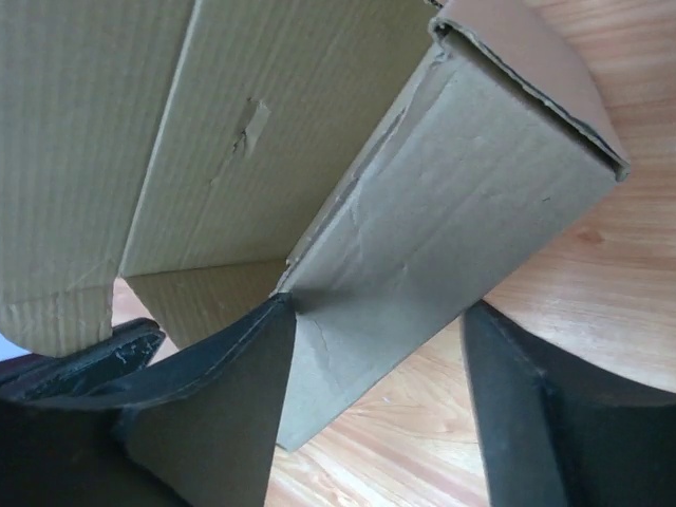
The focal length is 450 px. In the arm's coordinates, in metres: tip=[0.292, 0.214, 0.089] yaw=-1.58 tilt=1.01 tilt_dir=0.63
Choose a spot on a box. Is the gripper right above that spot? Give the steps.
Box: at (228, 152)
Going straight down, the gripper lands at: (362, 305)
Error right in the picture ≈ -0.058 m
Error up in the picture ≈ 0.052 m
Picture right, in the arm's axes = (cos(yaw), sin(yaw)) = (cos(-1.58), sin(-1.58)) = (-0.009, -1.000)
Picture up, in the arm's axes = (-sin(yaw), cos(yaw)) = (1.000, -0.009)
Move = error right * picture right + error up * picture up = -0.058 * (-0.009, -1.000) + 0.052 * (1.000, -0.009) = (0.053, 0.058) m
Goal = tip + move = (0.292, 0.214) + (0.053, 0.058) = (0.345, 0.272) m
Length of the move = sqrt(0.053^2 + 0.058^2) = 0.079 m
Lined up (within 0.02 m)? 0.079 >= 0.02, so no
